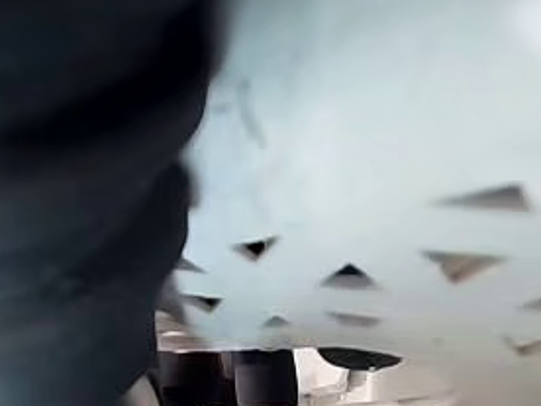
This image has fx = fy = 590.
Guess how far pixel <173, 281> is from the lens. Give it in cm. Just the number. 8.6
Guess how far pixel <97, 212> is from the lens. Give it in cm. Just the number. 5.5
Guess how far pixel <408, 142> is from the lens. Give it in cm. Just the number. 5.4
Guess how far pixel <228, 155> is from the lens. Give it in cm. Just the number. 6.4
